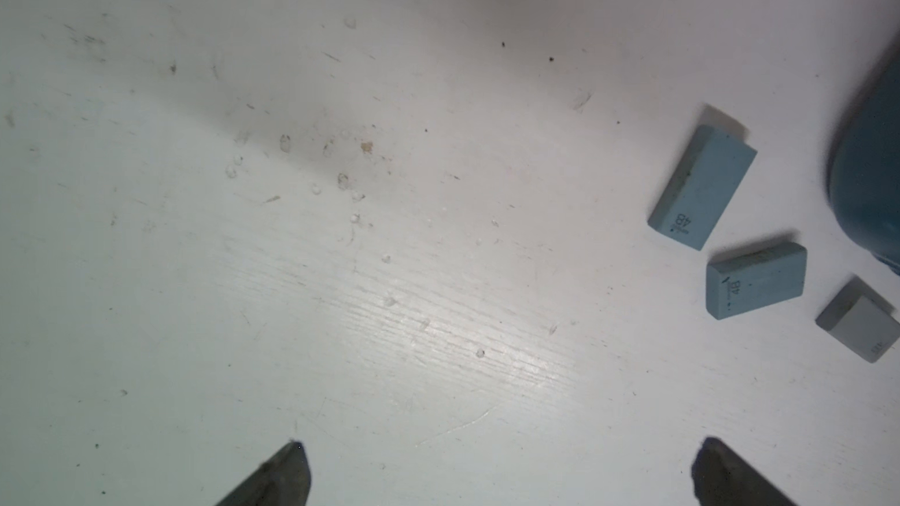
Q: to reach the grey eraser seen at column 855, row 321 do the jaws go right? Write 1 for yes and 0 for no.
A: 1
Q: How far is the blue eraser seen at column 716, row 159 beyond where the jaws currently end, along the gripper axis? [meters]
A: Around 0.091 meters
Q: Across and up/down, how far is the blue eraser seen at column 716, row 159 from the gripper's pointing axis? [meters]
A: 0.085 meters right, then 0.044 meters up
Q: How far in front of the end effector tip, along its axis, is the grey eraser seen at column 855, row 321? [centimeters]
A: Around 9.9 centimeters
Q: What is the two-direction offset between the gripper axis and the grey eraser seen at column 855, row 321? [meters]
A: 0.181 meters right, then 0.038 meters down
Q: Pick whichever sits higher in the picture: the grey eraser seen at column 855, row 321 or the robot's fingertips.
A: The grey eraser seen at column 855, row 321
